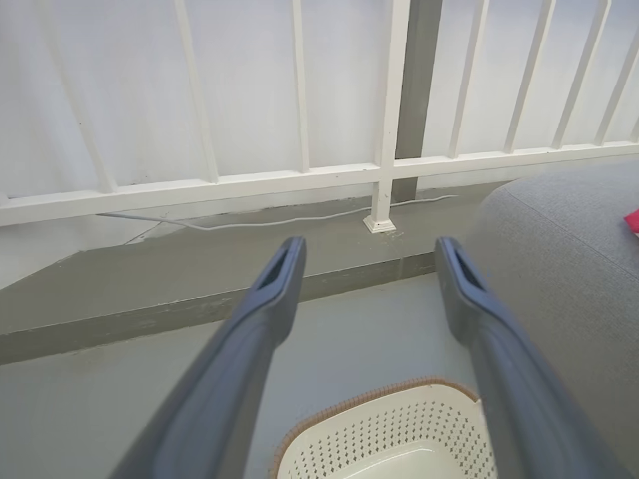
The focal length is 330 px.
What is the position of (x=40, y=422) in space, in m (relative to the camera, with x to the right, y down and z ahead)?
(-0.454, 0.298, 0.568)

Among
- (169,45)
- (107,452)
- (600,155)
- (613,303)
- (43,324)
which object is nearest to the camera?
(613,303)

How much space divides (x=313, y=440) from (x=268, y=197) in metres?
0.71

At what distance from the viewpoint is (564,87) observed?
3.180 ft

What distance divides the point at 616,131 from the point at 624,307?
1058 mm

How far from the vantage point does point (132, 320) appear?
26.52 inches

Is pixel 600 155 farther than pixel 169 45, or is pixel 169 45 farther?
pixel 600 155

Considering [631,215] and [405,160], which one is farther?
[405,160]

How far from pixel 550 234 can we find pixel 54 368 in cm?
89.3

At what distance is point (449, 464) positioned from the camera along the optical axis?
468mm

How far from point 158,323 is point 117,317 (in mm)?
72

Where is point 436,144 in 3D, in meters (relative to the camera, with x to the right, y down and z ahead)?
(0.376, -0.308, 1.002)

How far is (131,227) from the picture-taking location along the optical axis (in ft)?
2.83

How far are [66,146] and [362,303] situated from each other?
724 mm

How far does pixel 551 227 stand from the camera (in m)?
0.45

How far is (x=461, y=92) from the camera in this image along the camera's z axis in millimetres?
740

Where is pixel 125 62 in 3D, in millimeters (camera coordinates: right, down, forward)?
(-430, -395, 751)

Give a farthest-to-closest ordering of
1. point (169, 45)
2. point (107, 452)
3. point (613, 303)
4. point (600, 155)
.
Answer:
point (600, 155) → point (169, 45) → point (107, 452) → point (613, 303)

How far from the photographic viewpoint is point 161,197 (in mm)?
686

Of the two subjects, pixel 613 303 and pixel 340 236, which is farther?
pixel 340 236

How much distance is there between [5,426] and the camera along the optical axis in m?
0.56

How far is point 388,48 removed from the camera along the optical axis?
0.63 m

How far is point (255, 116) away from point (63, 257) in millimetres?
563
